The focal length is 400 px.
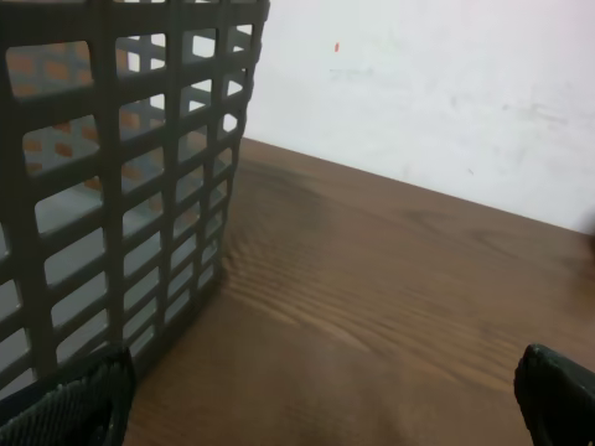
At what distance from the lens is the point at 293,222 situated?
1.515 ft

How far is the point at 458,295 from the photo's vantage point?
1.277ft

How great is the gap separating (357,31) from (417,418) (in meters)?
0.472

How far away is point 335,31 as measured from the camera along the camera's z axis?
0.545 m

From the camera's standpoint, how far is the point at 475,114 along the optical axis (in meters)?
0.529

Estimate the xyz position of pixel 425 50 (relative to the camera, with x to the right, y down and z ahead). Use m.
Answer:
(0.168, -0.226, 0.515)

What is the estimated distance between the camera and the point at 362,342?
0.324m

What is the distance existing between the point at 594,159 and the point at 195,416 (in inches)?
21.83

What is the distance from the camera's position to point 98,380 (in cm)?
8.6

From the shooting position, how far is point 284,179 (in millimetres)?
550

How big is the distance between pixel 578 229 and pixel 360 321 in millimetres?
408

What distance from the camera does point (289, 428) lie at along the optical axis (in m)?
0.256

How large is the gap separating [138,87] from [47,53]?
0.795 feet

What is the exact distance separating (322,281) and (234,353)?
0.377 ft

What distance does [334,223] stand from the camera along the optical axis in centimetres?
47.1

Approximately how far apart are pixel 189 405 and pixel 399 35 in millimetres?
490

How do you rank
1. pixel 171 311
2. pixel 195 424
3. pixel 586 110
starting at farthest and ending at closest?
pixel 586 110 > pixel 171 311 > pixel 195 424

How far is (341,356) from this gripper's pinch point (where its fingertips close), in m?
0.227

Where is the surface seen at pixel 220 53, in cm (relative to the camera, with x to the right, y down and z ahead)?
(-3.7, -8.1, 19.4)

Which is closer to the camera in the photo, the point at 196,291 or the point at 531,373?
the point at 531,373

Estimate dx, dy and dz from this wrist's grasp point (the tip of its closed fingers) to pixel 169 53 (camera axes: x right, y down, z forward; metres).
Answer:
(-0.055, -0.099, 0.063)

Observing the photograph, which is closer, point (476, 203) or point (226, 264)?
point (226, 264)

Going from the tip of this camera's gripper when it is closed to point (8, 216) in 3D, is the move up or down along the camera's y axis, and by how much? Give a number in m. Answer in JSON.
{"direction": "up", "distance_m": 0.036}

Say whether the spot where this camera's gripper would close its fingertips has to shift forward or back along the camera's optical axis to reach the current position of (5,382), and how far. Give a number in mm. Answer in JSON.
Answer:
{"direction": "forward", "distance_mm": 54}

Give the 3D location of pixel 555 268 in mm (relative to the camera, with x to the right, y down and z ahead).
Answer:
(306, 54, 456)

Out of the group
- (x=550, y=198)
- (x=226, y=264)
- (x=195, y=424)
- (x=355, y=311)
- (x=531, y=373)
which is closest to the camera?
(x=531, y=373)

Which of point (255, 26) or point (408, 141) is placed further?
point (408, 141)
